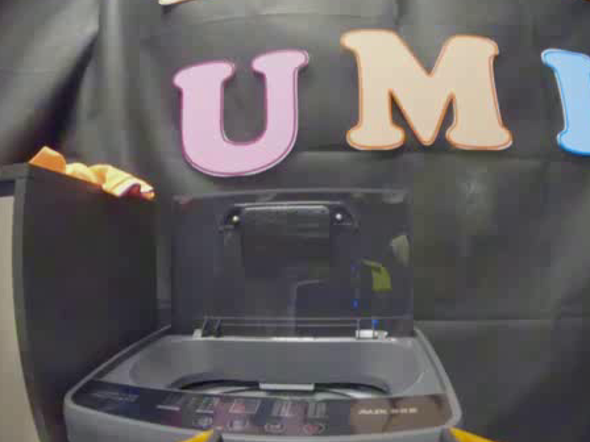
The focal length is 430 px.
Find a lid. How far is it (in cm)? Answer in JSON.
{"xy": [291, 257], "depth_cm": 59.0}
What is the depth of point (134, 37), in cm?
85.3
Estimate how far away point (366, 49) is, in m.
0.806
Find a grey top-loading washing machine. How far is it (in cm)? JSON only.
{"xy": [291, 362], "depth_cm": 56.7}
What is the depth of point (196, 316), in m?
0.599
